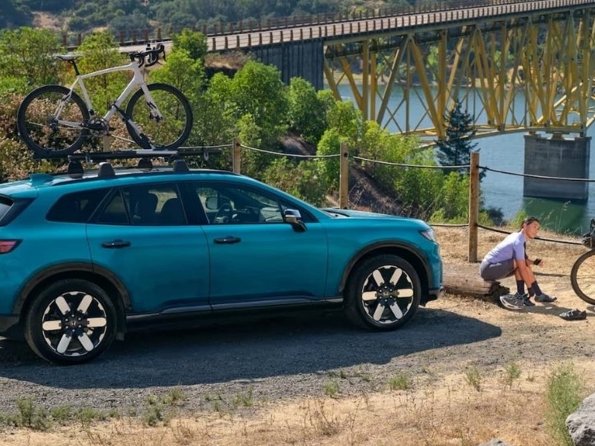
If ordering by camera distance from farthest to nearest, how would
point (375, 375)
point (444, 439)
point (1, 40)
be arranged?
point (1, 40) > point (375, 375) > point (444, 439)

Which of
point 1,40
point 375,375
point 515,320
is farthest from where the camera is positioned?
point 1,40

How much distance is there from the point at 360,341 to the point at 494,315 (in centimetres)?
188

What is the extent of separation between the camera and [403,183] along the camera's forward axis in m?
48.0

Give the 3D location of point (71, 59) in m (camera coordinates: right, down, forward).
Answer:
(-2.38, -1.73, 13.07)

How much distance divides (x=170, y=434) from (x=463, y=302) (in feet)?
17.0

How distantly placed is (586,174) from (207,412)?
6403cm

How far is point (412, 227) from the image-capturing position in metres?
11.1

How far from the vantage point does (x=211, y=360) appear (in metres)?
10.2

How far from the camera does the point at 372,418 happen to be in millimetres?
8500

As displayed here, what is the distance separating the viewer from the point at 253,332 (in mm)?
11313

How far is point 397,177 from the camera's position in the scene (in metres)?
48.8

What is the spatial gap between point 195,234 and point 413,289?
2187 mm

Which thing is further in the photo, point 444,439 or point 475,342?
point 475,342

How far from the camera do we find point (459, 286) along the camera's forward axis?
1276cm

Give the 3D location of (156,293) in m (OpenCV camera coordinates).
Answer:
(-1.16, 0.58, 10.14)

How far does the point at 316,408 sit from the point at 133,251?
2.20 meters

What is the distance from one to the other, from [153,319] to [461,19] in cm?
5054

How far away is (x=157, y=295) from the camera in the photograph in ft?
33.3

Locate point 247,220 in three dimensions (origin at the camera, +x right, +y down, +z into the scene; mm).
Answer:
(-424, -24, 10546)

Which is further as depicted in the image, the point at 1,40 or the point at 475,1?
the point at 475,1

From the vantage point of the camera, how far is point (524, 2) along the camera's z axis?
240 ft

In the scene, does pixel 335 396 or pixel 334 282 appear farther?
pixel 334 282
